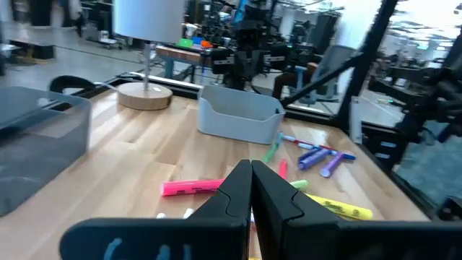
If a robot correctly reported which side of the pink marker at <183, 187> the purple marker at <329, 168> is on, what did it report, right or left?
Right.

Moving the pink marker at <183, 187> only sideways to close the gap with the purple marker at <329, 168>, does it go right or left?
Right.

